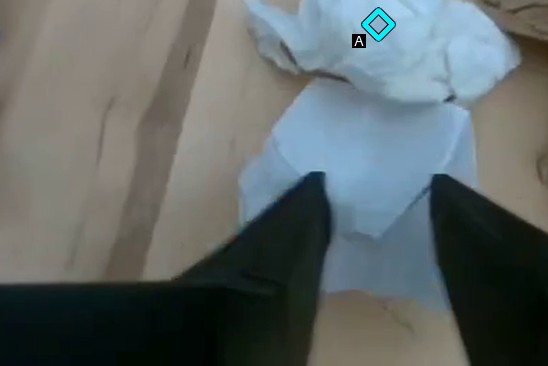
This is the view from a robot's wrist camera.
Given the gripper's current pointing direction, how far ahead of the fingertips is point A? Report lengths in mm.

about 15 mm

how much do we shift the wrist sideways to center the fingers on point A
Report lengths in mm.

left 1 mm

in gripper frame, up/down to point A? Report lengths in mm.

up 40 mm

